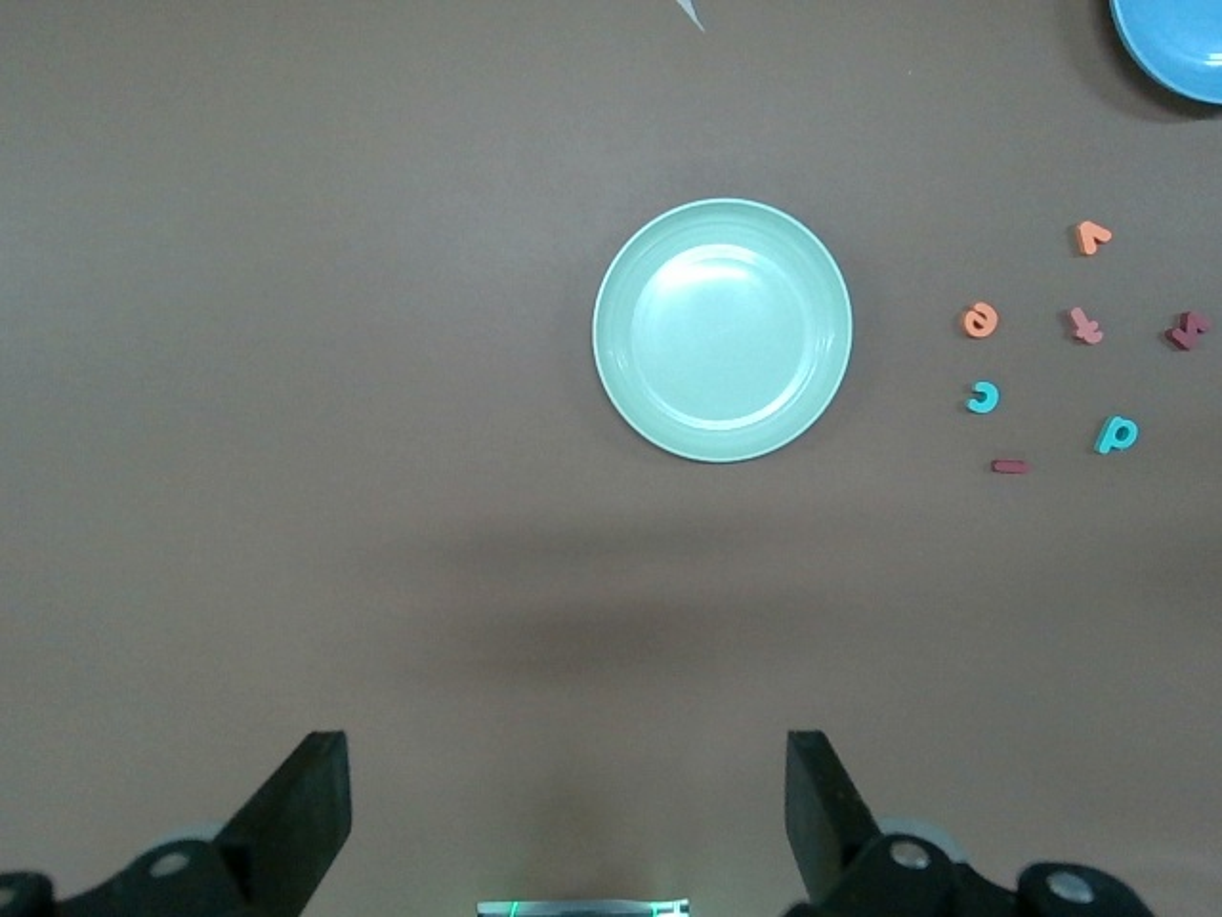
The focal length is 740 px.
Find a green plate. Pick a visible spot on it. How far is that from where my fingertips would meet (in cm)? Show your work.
Where the fingertips would meet: at (570, 746), depth ≈ 16.4 cm
Green plate: at (722, 316), depth ≈ 57.8 cm
Ahead = object depth - fingertip depth = 57.8 - 16.4 = 41.4 cm
Right of the fingertips ≈ 9.3 cm
Down from the fingertips ≈ -18.0 cm
Distance = sqrt(ahead^2 + right^2 + down^2) = sqrt(41.4^2 + 9.3^2 + (-18.0)^2) = 46.1 cm
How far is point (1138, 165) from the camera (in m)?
0.562
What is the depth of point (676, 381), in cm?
58.6
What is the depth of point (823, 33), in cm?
54.9
